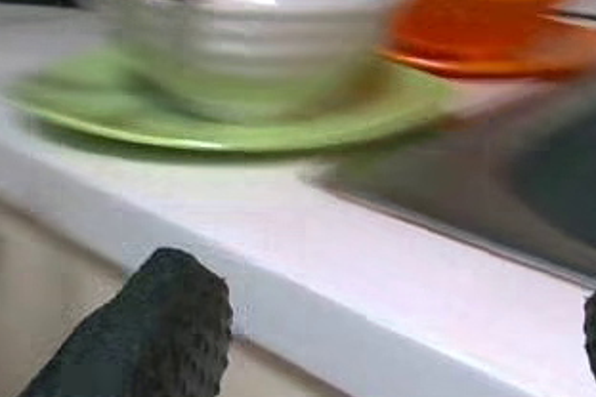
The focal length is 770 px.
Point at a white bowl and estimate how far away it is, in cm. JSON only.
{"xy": [272, 37], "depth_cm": 33.6}
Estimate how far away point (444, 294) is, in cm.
26.1
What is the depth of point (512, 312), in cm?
25.2
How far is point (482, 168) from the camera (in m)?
0.366
